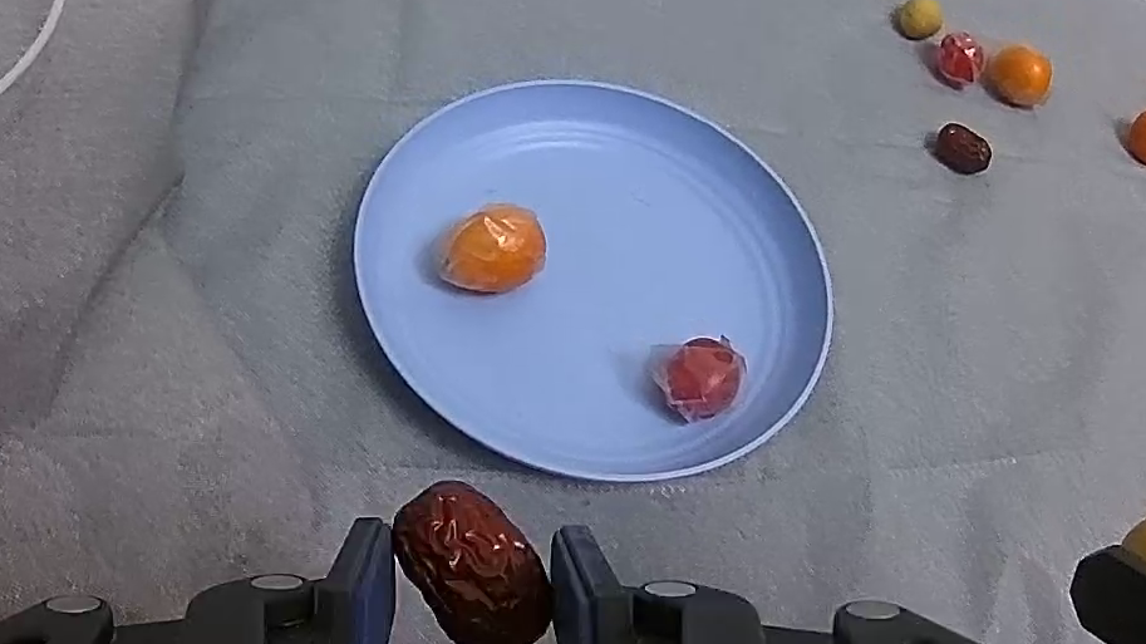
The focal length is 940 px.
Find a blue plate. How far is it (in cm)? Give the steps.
Pixel: (675, 235)
Opposite edges: (376, 173), (810, 390)
Apparent size = sqrt((810 - 376)^2 + (390 - 173)^2) = 485 px
Physical size ≈ 19.8 cm
Distance = focal length * physical size / apparent size = 940 * 19.8 / 485 = 38.4 cm
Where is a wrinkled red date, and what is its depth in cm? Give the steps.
Pixel: (480, 575)
Opposite edges: (427, 601), (525, 536)
Apparent size = sqrt((525 - 427)^2 + (601 - 536)^2) = 118 px
Physical size ≈ 1.8 cm
Distance = focal length * physical size / apparent size = 940 * 1.8 / 118 = 14.3 cm
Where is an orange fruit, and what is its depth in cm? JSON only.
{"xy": [1017, 77], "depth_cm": 47.6}
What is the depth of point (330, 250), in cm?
38.9
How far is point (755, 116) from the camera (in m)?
0.46
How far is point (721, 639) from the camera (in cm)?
9.2
